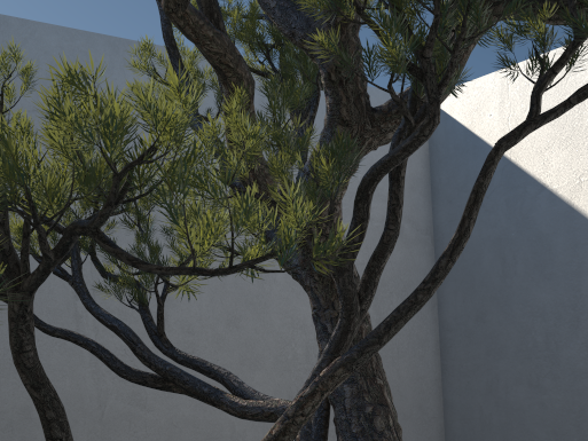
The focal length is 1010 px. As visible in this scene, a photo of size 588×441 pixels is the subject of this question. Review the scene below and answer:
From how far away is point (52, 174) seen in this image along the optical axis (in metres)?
1.08

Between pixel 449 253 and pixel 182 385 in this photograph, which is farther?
pixel 182 385

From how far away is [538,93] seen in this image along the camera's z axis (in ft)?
4.79

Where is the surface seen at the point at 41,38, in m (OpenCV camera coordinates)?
(-1.17, -0.84, 4.97)

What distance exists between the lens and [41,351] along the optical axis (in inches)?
184

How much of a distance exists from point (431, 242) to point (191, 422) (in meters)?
2.05

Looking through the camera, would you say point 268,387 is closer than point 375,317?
Yes

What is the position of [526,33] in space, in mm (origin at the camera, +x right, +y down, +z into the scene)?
(326, -258, 1467)

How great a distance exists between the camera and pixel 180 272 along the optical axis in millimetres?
980

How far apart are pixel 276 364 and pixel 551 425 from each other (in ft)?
5.12

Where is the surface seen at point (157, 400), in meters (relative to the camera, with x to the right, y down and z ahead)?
(-0.68, 0.89, 4.98)

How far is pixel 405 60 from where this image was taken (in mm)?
1411

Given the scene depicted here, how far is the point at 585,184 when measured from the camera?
17.9ft

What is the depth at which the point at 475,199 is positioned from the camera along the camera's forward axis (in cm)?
145

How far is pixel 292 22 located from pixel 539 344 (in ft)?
13.1

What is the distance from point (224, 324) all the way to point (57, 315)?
92 cm

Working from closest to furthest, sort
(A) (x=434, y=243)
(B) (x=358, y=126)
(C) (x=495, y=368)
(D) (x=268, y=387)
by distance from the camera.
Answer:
(B) (x=358, y=126) → (D) (x=268, y=387) → (C) (x=495, y=368) → (A) (x=434, y=243)

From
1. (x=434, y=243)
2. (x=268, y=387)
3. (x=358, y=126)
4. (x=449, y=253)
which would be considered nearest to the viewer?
(x=449, y=253)

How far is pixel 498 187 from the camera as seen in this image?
19.5 ft

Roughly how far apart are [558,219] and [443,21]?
4.35 meters

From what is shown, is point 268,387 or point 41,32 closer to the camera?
point 41,32

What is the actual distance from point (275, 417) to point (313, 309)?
0.25 metres

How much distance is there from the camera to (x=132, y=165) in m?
0.94
